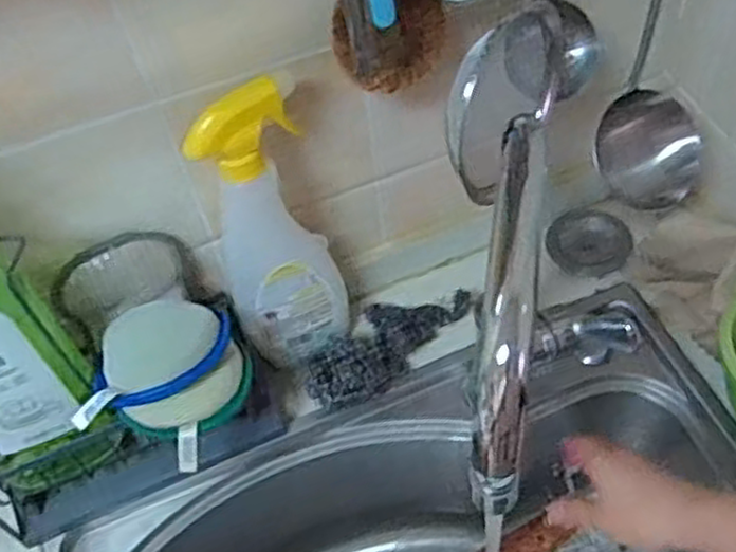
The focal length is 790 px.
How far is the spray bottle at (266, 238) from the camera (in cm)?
62.2
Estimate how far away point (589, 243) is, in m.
0.787
